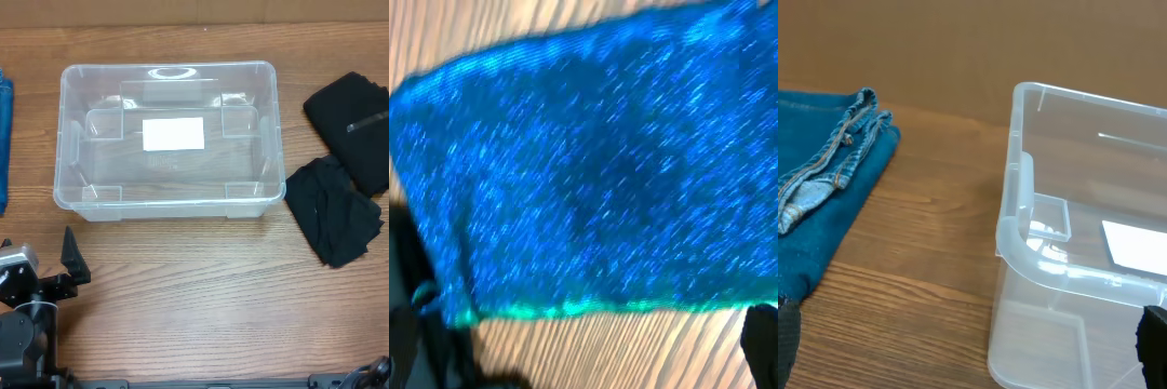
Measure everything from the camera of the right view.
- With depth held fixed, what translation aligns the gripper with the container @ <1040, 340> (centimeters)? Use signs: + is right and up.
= 4.2, -9.1
